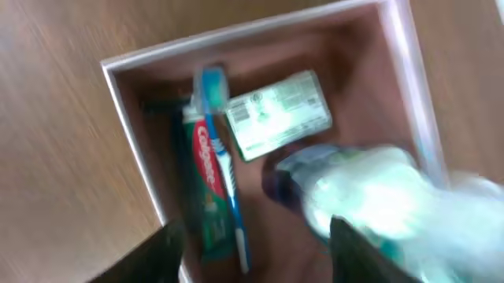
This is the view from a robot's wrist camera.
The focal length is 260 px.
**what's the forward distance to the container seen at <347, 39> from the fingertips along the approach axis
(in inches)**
6.8

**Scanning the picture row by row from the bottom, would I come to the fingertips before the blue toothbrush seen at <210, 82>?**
yes

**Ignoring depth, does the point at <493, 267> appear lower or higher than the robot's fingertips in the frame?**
lower

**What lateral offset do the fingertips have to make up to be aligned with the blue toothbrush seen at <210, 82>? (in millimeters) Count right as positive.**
-32

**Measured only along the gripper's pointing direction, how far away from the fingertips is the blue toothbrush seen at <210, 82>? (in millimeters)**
131

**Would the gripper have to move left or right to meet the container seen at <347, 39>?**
right

